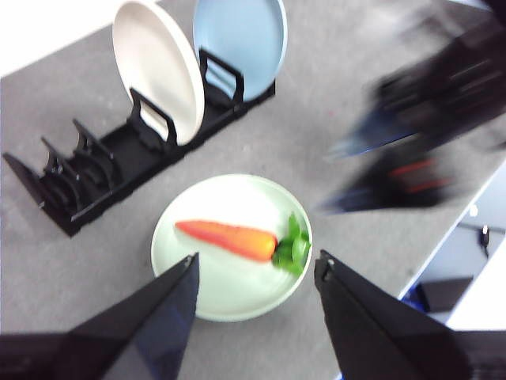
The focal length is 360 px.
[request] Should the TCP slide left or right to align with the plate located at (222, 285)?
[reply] Left
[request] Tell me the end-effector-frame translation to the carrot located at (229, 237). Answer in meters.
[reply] 0.037m to the left, 0.142m down, 0.287m forward
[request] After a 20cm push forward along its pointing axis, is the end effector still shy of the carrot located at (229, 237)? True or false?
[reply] True
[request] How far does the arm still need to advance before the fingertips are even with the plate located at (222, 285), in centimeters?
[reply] 26.0cm
